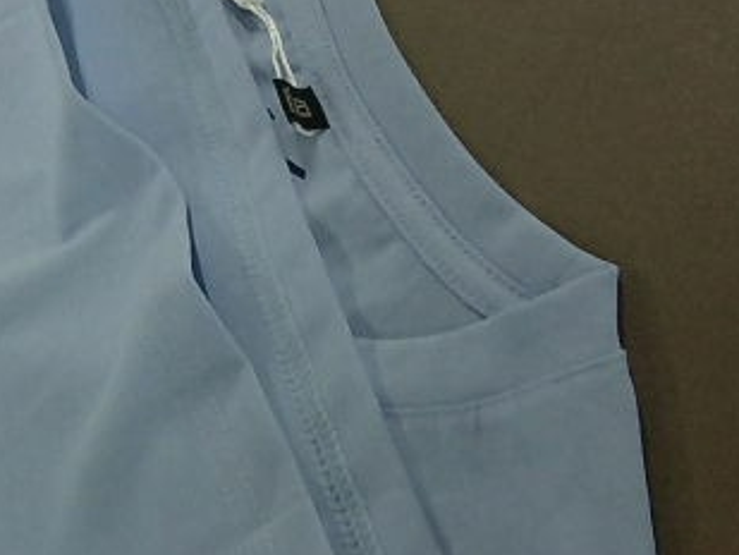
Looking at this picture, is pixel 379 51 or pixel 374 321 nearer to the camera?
pixel 374 321

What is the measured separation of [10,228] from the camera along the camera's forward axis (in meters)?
0.326

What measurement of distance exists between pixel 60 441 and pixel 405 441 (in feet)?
0.319

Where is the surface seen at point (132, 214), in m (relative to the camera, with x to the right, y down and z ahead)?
(-0.066, -0.018, 0.306)

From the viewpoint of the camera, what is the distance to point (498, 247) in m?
0.263

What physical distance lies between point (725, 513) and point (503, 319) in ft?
0.193

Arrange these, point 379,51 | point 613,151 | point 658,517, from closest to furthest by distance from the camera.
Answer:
point 658,517 < point 613,151 < point 379,51

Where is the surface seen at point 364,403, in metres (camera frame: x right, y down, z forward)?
(-0.001, 0.029, 0.262)

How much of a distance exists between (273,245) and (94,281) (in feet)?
0.186

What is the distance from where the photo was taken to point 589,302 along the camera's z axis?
0.818 ft

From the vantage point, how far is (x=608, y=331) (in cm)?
24.6

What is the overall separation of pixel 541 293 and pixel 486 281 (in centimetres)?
1.3

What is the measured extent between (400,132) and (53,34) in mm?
126

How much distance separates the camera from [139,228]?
0.303 metres

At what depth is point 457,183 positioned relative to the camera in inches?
10.73

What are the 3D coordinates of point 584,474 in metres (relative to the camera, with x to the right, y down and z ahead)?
(0.043, 0.040, 0.239)

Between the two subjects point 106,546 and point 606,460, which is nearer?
point 606,460

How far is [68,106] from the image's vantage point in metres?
0.319

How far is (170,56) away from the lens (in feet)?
1.059

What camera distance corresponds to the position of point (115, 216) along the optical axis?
0.309 metres

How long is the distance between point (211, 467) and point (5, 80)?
15.7 cm

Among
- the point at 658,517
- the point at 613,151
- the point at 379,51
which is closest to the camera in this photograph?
the point at 658,517
